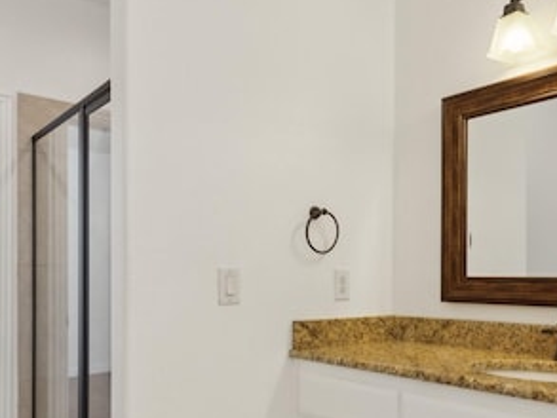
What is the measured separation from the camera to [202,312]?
1.77m

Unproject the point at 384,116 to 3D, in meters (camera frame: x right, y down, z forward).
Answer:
(0.44, -0.36, 2.32)

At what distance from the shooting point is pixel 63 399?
2.65m

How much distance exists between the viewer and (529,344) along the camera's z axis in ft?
5.79

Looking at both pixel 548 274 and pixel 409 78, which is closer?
pixel 548 274

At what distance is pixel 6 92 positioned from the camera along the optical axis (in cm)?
308

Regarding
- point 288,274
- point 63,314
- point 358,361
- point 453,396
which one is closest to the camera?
point 453,396

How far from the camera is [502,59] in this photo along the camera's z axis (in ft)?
6.24

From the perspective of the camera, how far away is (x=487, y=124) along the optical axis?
6.57 ft

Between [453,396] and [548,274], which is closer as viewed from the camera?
[453,396]

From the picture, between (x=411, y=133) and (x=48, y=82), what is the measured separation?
2.00 metres

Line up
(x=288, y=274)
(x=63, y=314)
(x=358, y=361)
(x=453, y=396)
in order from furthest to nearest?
1. (x=63, y=314)
2. (x=288, y=274)
3. (x=358, y=361)
4. (x=453, y=396)

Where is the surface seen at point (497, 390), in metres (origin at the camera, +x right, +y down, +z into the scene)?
(0.52, 0.43, 1.27)

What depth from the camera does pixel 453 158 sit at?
2.07 meters

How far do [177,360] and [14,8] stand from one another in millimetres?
2324

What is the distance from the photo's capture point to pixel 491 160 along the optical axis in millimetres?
1989

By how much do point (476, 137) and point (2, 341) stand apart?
2.44 m

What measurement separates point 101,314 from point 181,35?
112cm

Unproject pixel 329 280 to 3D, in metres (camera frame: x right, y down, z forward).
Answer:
(0.19, 0.27, 2.06)

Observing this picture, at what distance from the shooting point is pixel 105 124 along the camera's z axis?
7.77ft

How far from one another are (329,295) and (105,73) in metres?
2.08

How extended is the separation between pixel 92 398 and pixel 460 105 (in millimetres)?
1861

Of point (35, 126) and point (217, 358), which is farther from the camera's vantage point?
point (35, 126)
